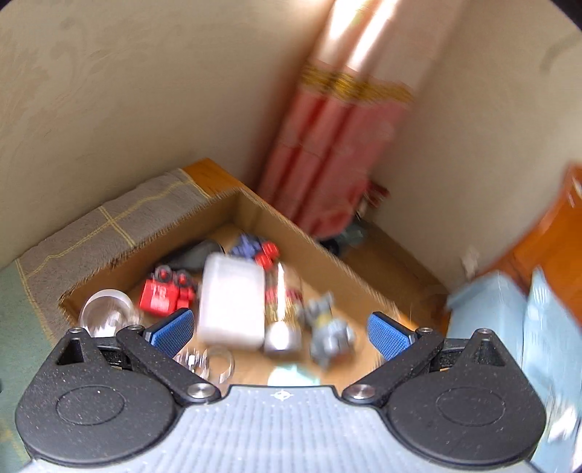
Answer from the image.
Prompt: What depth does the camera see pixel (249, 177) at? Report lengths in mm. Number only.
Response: 707

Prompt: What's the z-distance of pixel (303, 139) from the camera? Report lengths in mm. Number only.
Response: 562

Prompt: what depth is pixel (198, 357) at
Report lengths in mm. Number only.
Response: 244

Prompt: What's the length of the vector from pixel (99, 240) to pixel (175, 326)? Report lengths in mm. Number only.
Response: 266

